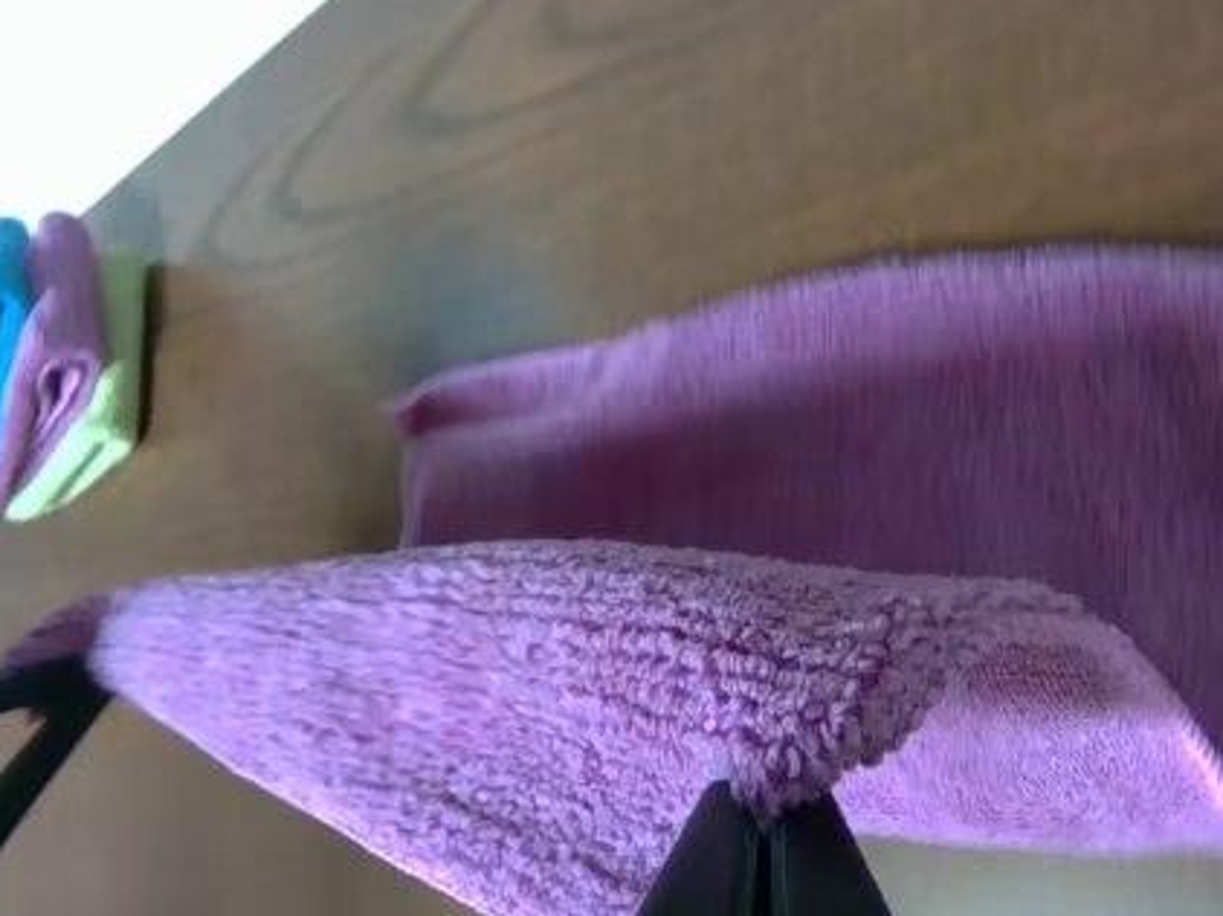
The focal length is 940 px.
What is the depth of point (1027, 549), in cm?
19.7
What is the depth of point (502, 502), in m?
0.307
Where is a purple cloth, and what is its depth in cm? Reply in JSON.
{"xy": [59, 363], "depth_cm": 50.0}
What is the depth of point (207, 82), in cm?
57.7
